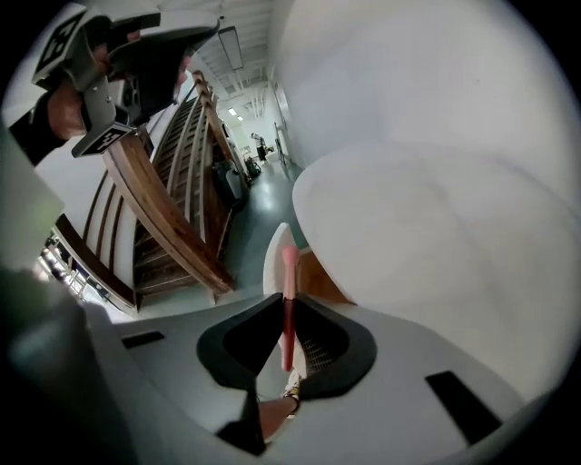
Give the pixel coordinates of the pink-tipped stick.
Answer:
(288,267)

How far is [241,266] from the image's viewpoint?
4.048 ft

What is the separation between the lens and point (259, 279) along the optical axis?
108.9cm

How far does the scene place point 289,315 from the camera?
97mm

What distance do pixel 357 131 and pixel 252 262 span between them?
1357mm

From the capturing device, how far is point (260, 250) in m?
1.35

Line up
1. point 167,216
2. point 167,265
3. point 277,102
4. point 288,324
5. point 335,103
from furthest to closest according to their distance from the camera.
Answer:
point 277,102, point 167,265, point 335,103, point 167,216, point 288,324

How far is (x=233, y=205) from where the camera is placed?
2.03m

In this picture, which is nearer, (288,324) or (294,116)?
(288,324)

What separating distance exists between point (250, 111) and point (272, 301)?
5.80m

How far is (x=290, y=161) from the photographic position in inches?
149.24

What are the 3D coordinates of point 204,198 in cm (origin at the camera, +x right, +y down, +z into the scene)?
(-95.0, -33.3, 135.3)

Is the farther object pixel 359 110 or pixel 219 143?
pixel 219 143

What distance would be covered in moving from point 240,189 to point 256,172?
1.80m

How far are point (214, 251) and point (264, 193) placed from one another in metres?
1.51

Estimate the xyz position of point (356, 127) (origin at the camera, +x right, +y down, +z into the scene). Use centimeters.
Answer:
(43.9, -68.1, 75.2)

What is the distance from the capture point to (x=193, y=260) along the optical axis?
76.3cm

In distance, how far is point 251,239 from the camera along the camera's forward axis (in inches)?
60.09
